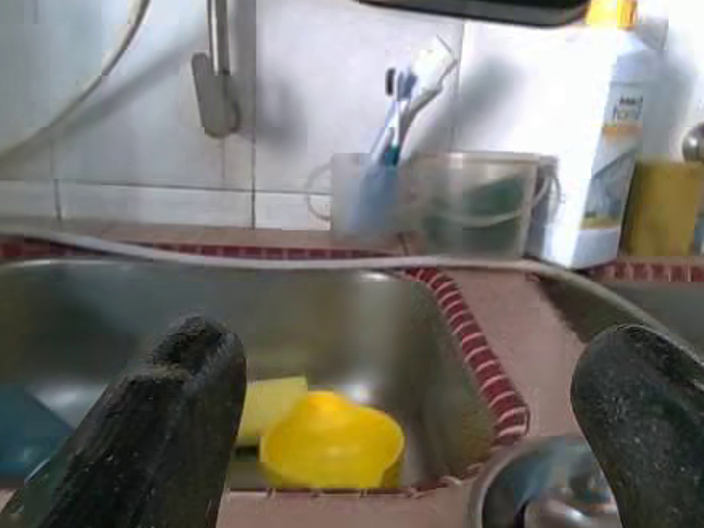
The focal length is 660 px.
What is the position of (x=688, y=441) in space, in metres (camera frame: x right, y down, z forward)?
(0.038, 0.020, 0.071)

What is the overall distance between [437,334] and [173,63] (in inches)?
13.21

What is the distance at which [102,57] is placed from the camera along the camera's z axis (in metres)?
0.584

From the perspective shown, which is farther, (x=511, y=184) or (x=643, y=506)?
(x=511, y=184)

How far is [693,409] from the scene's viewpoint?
0.239 feet

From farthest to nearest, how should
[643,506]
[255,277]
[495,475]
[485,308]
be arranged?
[255,277]
[485,308]
[495,475]
[643,506]

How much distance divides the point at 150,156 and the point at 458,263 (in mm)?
302

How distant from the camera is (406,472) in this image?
479mm

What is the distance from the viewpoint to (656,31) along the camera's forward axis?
23.72 inches

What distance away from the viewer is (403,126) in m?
0.555

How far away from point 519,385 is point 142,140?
1.376 feet

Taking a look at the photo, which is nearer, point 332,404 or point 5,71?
point 332,404

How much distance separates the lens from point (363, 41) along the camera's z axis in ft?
1.944

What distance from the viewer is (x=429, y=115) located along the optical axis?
2.023 feet

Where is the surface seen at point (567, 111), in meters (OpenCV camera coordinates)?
(0.180, -0.127, 0.546)

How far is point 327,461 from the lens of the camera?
1.527 ft

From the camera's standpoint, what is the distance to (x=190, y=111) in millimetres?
604

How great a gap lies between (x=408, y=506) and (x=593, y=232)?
1.229 feet

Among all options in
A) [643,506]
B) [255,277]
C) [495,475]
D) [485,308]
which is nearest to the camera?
[643,506]

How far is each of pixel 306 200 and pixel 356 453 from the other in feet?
0.864

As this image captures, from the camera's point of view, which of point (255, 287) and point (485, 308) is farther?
point (255, 287)

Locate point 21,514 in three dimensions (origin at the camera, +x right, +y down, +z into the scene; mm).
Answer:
(-31, 24, 60)
